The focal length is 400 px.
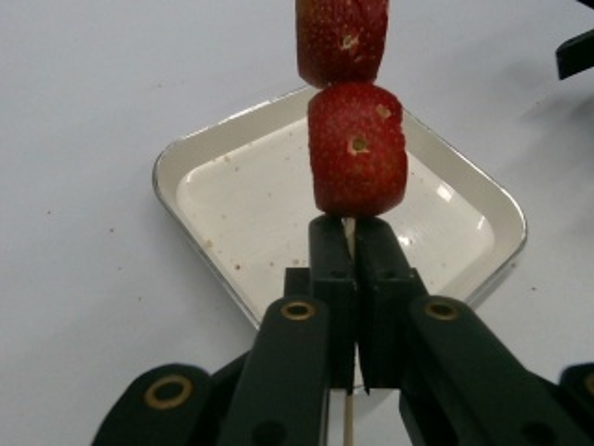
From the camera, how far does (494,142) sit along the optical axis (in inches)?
10.46

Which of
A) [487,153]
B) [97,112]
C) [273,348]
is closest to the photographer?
[273,348]

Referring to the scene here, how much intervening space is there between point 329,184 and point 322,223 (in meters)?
0.011

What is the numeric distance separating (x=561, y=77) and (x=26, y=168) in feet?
1.117

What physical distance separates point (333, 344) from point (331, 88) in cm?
5.6

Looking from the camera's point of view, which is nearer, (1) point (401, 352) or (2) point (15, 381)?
(1) point (401, 352)

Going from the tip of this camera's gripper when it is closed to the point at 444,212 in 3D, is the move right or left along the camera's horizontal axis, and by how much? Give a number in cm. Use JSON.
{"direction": "right", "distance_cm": 7.0}

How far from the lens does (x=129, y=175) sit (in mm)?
214

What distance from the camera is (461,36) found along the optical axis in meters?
0.342

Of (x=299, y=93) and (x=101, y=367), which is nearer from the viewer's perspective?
(x=101, y=367)

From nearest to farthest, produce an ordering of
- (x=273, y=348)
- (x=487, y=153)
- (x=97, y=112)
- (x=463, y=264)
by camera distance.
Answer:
(x=273, y=348), (x=463, y=264), (x=97, y=112), (x=487, y=153)

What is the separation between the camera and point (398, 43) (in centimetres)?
32.2

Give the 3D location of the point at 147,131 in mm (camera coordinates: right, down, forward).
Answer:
(-86, -53, 234)

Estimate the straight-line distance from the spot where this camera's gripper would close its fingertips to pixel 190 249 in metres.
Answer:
0.101

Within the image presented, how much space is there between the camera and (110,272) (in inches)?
7.18

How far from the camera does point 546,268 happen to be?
21.1 centimetres

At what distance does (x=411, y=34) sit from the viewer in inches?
13.13

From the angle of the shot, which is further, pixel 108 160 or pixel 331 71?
pixel 108 160

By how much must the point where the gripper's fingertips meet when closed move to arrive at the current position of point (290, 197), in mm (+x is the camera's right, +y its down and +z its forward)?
(-15, -21, 100)

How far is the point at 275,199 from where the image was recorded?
0.696 feet

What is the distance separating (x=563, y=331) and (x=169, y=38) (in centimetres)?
30.2

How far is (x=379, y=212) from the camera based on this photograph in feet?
0.310

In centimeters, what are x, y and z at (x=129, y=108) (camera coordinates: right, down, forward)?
(-10.1, -6.9, 24.3)

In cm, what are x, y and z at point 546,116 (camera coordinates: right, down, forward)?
(18.3, -7.8, 29.0)

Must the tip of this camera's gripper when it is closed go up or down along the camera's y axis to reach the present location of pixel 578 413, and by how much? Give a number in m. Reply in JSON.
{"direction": "down", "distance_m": 0.018}

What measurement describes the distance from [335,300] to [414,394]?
0.072 feet

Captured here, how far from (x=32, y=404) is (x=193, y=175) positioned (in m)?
0.121
